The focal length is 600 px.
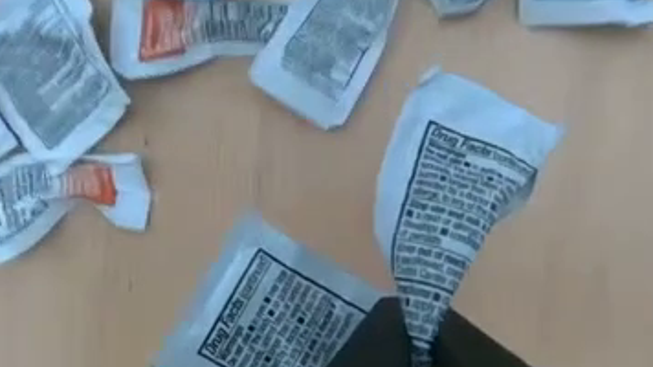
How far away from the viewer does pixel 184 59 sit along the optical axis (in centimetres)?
18.8

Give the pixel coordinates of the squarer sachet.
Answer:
(349,331)

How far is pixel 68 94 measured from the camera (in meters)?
0.192

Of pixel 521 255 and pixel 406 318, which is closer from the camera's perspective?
pixel 406 318

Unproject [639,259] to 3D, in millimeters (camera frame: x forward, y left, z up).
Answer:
(174, -94, -23)

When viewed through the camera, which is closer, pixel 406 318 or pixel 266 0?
pixel 406 318

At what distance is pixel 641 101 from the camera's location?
17.6 cm

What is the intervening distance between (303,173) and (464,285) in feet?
0.199

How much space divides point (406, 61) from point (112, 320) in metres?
0.124

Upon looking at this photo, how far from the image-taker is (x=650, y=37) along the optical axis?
0.176 metres

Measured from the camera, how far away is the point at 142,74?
0.188 m

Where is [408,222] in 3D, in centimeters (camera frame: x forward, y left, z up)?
(10.3, -1.4, -0.7)

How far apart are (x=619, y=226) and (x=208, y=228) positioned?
12.6 cm

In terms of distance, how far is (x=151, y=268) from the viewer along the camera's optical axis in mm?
190

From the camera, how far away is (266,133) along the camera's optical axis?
0.188 meters

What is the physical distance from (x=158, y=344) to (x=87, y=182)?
0.056m

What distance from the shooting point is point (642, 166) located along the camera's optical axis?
0.573 feet
